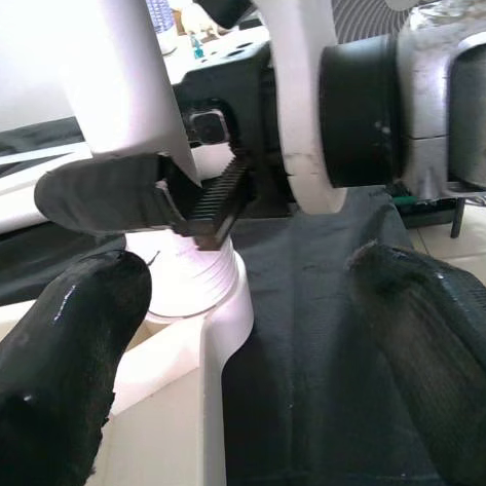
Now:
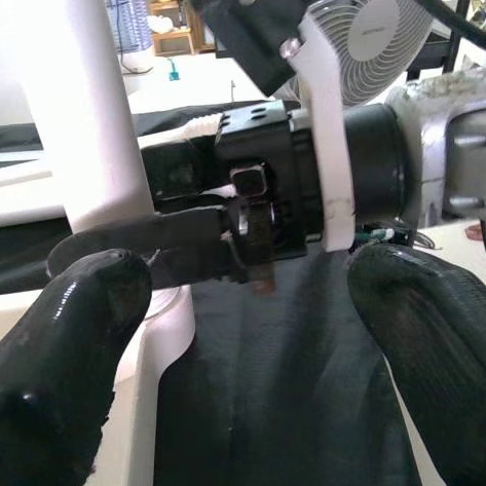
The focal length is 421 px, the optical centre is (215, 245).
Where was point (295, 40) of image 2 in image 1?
out of view
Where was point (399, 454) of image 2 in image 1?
hidden
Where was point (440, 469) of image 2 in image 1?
on the gripper
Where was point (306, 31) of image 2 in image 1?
out of view
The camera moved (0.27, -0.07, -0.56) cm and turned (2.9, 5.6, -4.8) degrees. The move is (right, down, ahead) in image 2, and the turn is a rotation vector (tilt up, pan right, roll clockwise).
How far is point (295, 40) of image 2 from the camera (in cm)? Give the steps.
Same point in image 1: out of view, so can't triangulate
Depth: about 11.4 cm
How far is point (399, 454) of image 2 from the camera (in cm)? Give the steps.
Same point in image 1: hidden, so can't triangulate
Depth: about 19.1 cm
